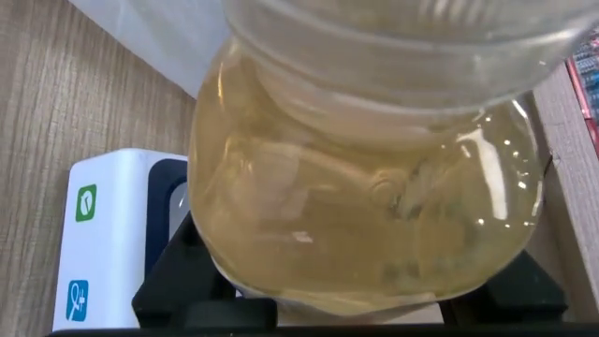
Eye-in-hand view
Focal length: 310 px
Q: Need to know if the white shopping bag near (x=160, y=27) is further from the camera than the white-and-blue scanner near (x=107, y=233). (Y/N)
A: Y
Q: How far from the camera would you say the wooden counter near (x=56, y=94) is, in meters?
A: 0.164 m
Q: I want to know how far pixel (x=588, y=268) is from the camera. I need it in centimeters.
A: 21.7 cm
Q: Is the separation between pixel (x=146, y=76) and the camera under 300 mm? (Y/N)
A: Y
